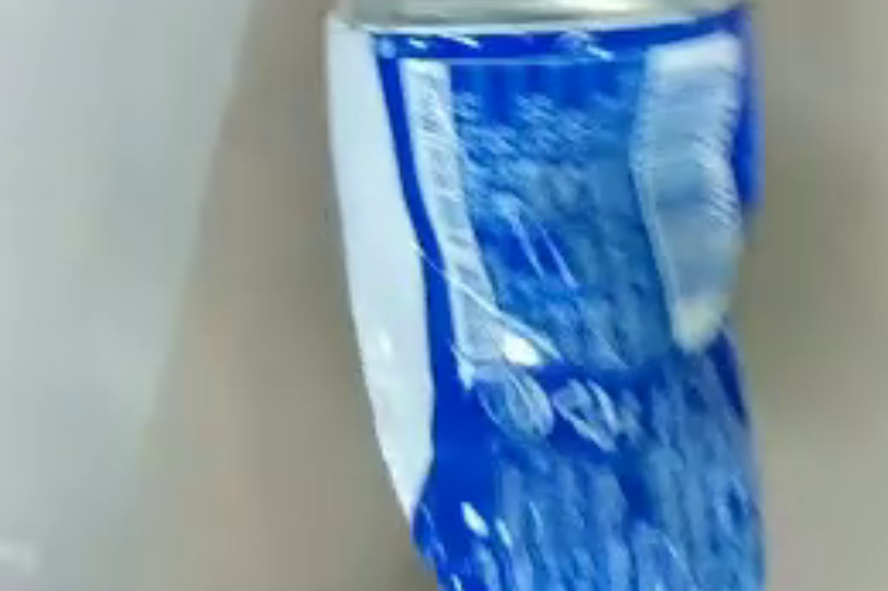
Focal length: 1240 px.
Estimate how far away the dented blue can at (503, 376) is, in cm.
16.2
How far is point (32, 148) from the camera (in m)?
1.078
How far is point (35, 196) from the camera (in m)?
1.099
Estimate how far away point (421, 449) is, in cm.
16.0
